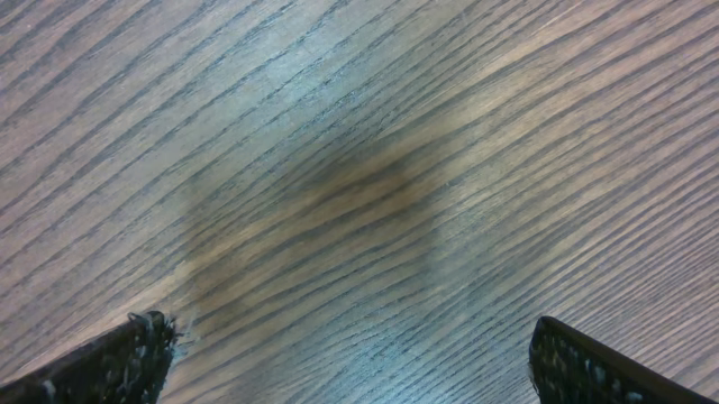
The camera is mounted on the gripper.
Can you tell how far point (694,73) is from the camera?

around 5.8 inches

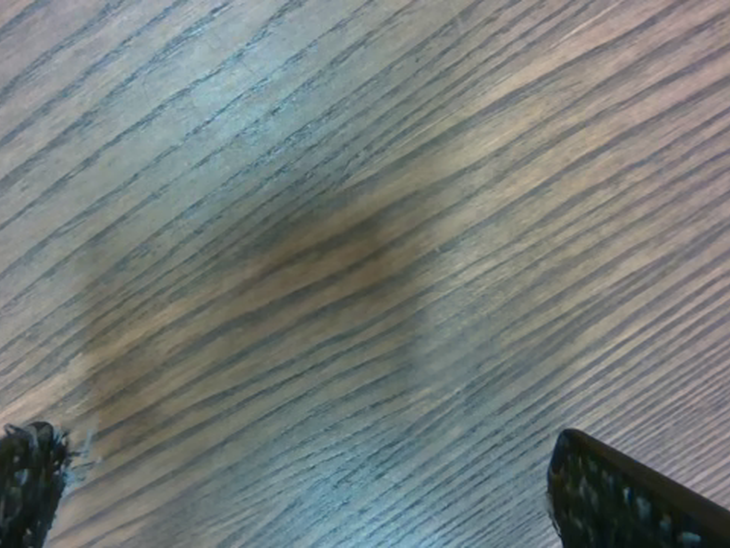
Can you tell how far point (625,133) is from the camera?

around 6.1 inches

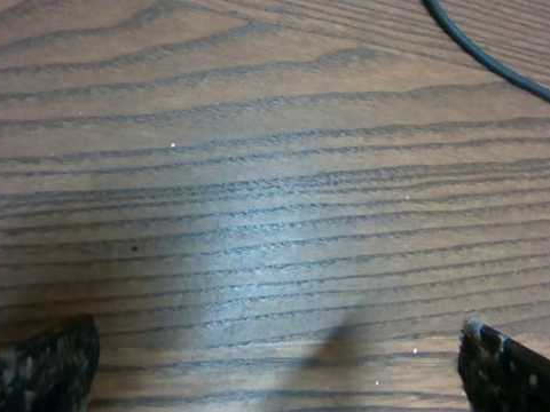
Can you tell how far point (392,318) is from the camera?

around 5.4 inches

